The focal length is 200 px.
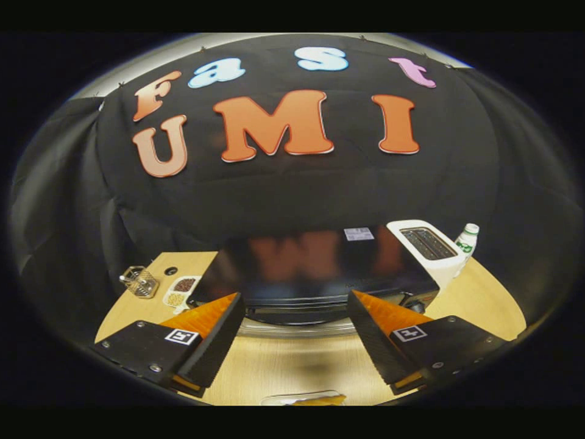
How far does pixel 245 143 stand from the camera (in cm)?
64.9

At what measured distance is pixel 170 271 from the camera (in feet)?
2.023

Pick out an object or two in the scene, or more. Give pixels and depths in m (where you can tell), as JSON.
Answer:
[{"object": "green-labelled bottle", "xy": [466, 239]}, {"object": "bench", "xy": [290, 372], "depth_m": 0.257}, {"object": "chrome door handle", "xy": [296, 327]}, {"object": "small wire basket", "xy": [139, 281]}]

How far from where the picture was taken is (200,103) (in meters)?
0.581

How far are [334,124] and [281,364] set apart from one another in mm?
784

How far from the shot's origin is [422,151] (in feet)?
2.038

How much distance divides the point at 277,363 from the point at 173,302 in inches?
14.17

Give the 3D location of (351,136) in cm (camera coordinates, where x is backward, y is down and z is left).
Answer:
(-62.7, -33.8, -20.5)

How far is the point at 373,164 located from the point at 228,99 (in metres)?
0.594

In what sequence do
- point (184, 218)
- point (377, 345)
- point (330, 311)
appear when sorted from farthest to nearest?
point (184, 218) > point (330, 311) > point (377, 345)

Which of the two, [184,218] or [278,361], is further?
[184,218]

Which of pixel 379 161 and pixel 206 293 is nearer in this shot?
pixel 206 293

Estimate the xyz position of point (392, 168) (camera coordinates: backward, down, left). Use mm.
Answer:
(-661, -223, -374)

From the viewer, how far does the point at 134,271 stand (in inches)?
19.28

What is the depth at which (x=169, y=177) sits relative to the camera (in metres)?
0.728

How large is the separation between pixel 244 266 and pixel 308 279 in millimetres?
115

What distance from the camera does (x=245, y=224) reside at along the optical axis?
2.636 feet

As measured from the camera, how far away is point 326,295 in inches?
9.45
